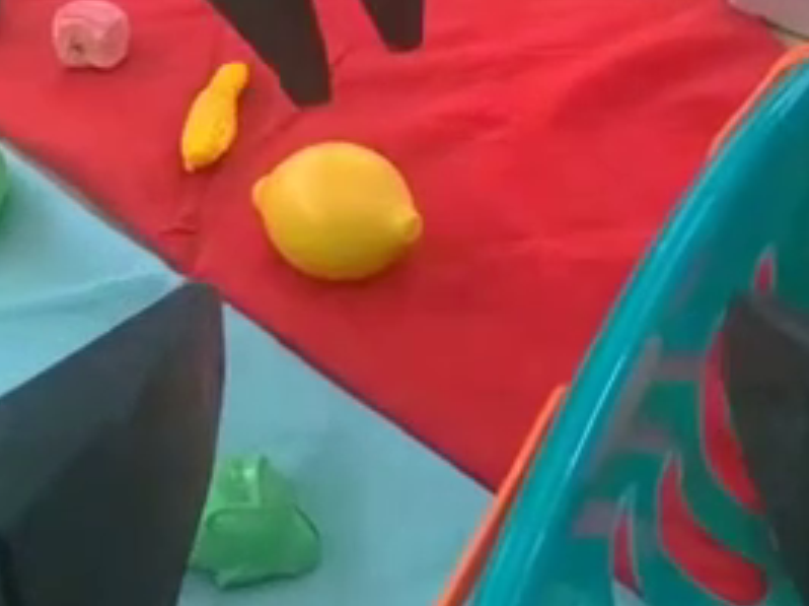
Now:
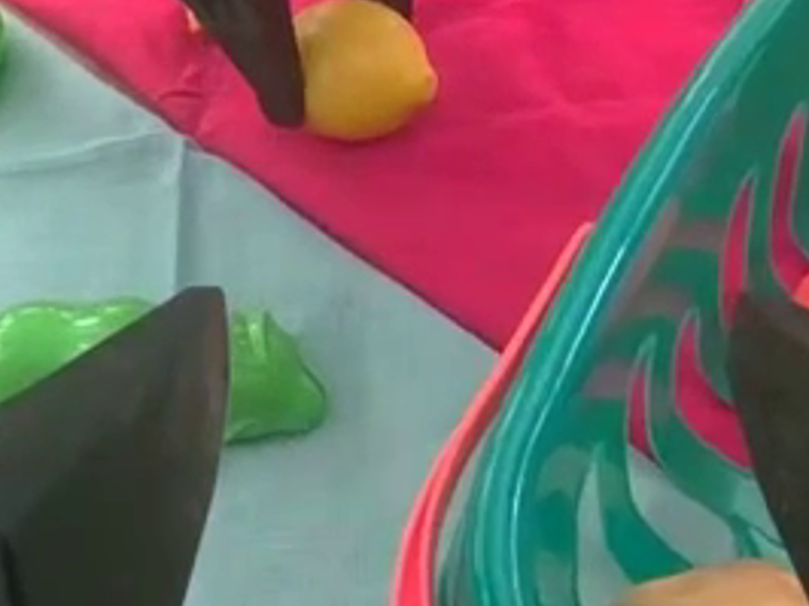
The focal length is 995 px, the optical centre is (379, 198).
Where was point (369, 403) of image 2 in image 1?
[363, 544]
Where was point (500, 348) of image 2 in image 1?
[494, 488]
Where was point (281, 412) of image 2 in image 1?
[276, 555]
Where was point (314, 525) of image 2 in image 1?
out of view
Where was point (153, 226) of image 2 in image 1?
hidden
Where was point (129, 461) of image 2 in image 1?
on the gripper
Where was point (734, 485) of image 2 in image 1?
out of view
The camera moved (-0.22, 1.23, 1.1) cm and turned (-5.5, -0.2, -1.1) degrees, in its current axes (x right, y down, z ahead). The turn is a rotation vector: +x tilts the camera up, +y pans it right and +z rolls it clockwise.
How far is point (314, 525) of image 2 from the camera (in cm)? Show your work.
Same point in image 1: out of view, so can't triangulate
Depth ≈ 22.7 cm
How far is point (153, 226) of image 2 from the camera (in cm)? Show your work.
Same point in image 1: hidden, so can't triangulate
Depth ≈ 29.3 cm
